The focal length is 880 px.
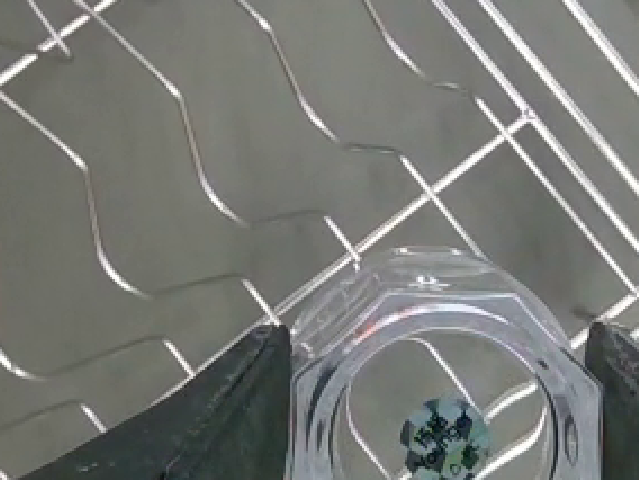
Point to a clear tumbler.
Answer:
(444, 449)

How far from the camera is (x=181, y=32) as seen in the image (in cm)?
29.0

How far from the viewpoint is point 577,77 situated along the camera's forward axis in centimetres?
28.5

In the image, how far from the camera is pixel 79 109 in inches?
11.42

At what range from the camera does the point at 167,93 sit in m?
0.289

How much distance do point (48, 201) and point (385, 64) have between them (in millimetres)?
115

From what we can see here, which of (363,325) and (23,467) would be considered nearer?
(363,325)

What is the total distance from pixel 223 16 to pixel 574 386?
0.633 feet

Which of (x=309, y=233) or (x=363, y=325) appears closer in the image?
(x=363, y=325)

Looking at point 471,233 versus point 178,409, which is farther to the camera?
point 471,233

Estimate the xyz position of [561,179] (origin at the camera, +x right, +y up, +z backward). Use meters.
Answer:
(0.079, 0.020, -0.281)

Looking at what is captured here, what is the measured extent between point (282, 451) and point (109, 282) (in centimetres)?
15.8

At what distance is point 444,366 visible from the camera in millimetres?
236

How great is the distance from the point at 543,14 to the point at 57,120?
162 millimetres

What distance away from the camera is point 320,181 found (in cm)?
28.3

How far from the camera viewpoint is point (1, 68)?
292 mm

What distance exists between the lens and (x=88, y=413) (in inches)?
11.06

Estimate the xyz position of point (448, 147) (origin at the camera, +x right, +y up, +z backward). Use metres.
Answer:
(0.042, 0.030, -0.282)
